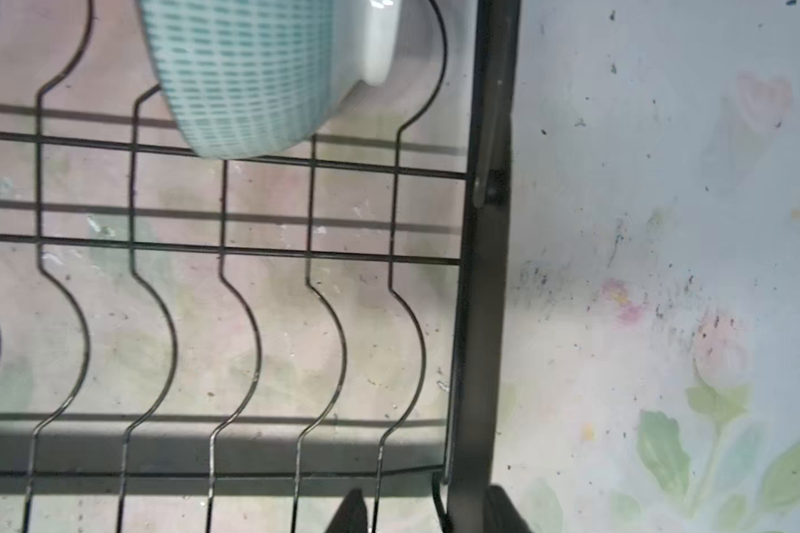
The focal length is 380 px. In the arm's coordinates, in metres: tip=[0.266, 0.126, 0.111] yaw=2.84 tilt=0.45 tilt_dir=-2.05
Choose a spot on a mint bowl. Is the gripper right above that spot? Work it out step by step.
Mint bowl: at (244, 40)
Spot straight below the gripper: (402, 388)
Offset right in the image ≈ -0.042 m
Offset up in the image ≈ 0.106 m
Image right, in the arm's axes = (cos(yaw), sin(yaw)) = (cos(2.84), sin(2.84)) = (-0.955, 0.297)
Image up, in the arm's axes = (-sin(yaw), cos(yaw)) = (-0.297, -0.955)
Move = offset right × image right + offset up × image up = -0.042 × (-0.955, 0.297) + 0.106 × (-0.297, -0.955) = (0.009, -0.114) m
Target = tip + move = (0.266, 0.126) + (0.009, -0.114) = (0.275, 0.012) m
Distance to move = √(0.009² + (-0.114)²) = 0.114 m
Lined up (within 0.02 m)? 0.114 ≥ 0.02, so no
